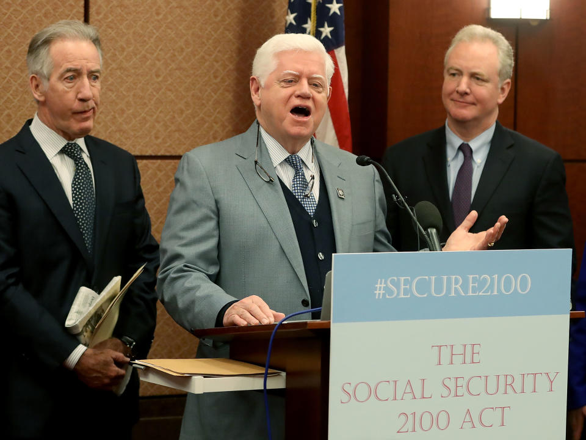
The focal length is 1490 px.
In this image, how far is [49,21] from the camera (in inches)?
296

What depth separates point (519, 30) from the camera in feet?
27.8

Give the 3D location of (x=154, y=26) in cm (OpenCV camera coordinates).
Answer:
(-73, -103, 793)

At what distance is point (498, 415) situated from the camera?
9.96 feet

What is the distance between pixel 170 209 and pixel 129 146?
135 inches

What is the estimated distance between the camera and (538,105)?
8562 mm

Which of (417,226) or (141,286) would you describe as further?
(141,286)

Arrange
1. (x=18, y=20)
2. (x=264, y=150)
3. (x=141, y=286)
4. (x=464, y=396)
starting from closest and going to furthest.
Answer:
(x=464, y=396) → (x=264, y=150) → (x=141, y=286) → (x=18, y=20)

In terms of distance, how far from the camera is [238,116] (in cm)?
830

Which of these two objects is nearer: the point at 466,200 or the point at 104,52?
the point at 466,200

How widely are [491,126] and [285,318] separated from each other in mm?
3501

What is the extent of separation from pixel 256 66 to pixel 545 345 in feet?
6.19

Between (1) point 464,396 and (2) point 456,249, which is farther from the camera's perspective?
(2) point 456,249

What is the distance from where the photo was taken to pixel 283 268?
14.1 feet

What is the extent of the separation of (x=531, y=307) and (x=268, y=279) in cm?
128

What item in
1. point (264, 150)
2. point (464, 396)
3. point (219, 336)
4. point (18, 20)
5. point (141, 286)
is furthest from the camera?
point (18, 20)

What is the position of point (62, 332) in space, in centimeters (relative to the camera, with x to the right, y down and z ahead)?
(-76, 37, 495)

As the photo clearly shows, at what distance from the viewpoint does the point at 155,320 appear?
5.64 metres

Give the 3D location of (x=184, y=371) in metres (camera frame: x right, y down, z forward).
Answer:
(-0.22, 0.31, 3.04)

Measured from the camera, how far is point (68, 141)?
5.45m

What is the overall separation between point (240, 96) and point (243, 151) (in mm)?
3724

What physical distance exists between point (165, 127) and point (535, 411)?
517 cm

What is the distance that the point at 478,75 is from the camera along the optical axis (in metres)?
6.35
